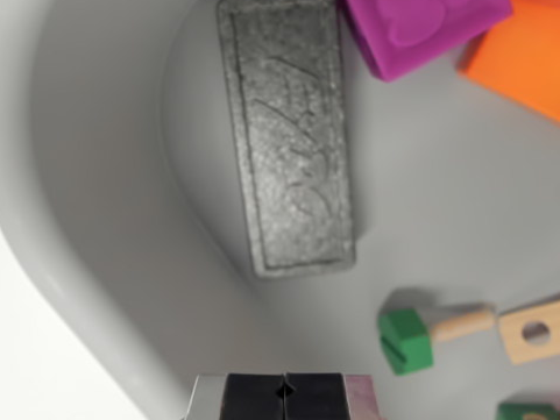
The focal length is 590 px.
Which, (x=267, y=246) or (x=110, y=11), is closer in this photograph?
(x=110, y=11)

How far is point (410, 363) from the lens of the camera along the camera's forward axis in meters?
0.289

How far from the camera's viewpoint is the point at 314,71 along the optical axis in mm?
258

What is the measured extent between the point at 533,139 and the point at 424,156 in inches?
2.12

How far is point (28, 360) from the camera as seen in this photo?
337mm

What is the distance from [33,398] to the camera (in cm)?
34.3

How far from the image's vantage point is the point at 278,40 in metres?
0.254

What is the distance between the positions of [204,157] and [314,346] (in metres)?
0.116

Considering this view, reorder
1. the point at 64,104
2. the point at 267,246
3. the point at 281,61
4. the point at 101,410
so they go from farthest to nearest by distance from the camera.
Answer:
the point at 101,410 > the point at 267,246 > the point at 281,61 > the point at 64,104

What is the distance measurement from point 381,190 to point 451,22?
0.307ft

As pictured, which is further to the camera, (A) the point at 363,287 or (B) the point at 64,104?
(A) the point at 363,287

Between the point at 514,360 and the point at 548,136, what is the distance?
4.58 inches

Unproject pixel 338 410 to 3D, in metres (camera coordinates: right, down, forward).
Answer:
(0.010, 0.035, 0.101)

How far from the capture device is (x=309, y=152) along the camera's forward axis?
0.268m

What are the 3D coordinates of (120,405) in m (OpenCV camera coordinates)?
(-0.092, 0.113, 0.342)

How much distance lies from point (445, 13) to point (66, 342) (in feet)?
0.846

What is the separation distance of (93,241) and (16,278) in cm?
14.5

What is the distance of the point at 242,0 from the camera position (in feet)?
0.816

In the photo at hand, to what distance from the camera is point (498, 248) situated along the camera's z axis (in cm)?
30.2

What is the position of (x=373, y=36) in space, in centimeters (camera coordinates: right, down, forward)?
(3.6, -6.7, 23.1)

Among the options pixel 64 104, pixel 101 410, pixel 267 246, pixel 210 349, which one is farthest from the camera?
pixel 101 410

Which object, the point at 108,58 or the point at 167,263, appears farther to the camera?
the point at 167,263

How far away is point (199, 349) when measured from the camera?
0.740 feet
